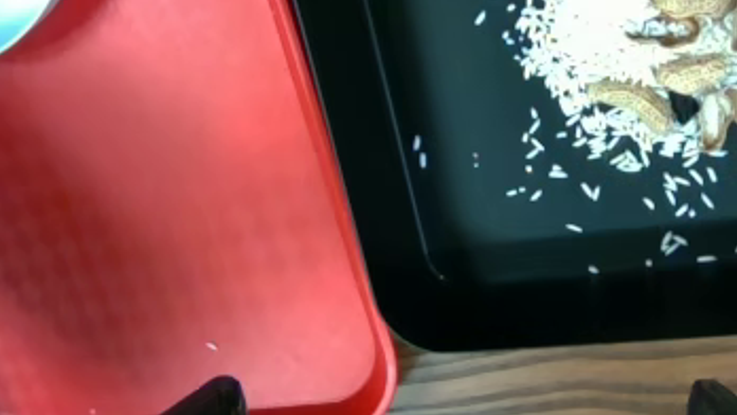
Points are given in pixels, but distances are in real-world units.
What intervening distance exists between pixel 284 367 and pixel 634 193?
7.45 inches

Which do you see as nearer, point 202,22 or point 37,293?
point 202,22

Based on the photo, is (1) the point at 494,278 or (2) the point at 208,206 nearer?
(1) the point at 494,278

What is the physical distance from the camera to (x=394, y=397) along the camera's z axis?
0.318 meters

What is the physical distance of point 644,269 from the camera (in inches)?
10.54

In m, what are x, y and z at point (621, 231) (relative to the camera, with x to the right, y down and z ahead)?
(0.101, 0.010, 0.265)

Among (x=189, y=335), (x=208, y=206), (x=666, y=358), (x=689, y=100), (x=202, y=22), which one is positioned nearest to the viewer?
(x=689, y=100)

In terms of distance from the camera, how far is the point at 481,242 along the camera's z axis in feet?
0.948

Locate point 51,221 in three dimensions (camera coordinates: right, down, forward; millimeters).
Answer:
(-157, 6, 370)

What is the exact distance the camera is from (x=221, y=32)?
29.8 centimetres

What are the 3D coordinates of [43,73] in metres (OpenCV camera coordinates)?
(-0.149, -0.063, 0.338)

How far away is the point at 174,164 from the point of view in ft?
1.082

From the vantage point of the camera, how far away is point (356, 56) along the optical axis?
0.268 metres

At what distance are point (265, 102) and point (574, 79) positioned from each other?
13.2 centimetres

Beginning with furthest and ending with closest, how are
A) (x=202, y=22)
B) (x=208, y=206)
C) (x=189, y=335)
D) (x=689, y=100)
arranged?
(x=189, y=335)
(x=208, y=206)
(x=202, y=22)
(x=689, y=100)

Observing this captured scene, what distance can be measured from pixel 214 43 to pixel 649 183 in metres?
0.189

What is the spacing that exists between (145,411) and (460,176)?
0.229m

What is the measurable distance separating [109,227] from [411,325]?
6.60 inches

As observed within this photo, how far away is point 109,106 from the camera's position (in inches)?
13.06

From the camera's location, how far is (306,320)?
336mm

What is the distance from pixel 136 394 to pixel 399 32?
0.248 meters

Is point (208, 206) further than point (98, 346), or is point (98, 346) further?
point (98, 346)

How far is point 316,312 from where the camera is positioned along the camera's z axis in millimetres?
331
